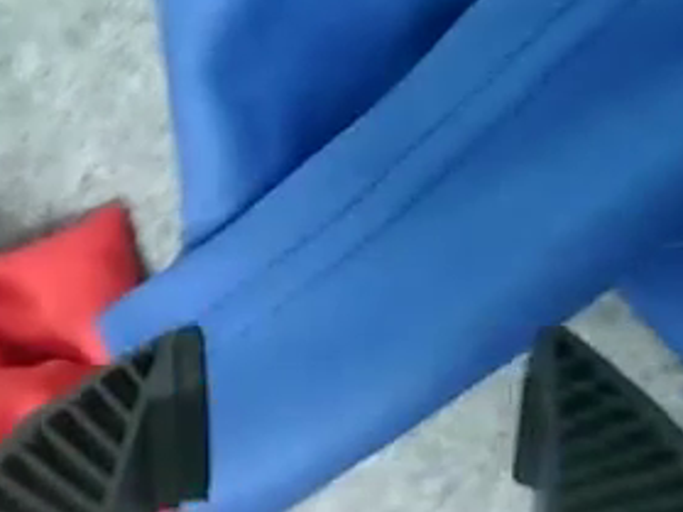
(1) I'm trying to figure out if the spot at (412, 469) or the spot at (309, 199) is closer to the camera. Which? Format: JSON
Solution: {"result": "spot at (309, 199)"}
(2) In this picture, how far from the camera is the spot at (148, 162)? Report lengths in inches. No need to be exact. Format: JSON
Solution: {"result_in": 9}
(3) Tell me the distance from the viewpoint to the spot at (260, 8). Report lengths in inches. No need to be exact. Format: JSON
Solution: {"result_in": 7}
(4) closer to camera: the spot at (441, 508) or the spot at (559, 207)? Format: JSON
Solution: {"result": "spot at (559, 207)"}
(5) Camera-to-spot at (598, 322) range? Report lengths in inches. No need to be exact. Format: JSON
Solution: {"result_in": 8}
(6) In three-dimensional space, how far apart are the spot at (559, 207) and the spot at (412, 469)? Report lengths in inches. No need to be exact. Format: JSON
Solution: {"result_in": 3}
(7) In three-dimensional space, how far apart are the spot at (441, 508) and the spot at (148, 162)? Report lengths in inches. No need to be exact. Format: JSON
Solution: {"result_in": 4}
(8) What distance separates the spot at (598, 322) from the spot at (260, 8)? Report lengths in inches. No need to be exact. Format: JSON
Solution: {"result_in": 3}
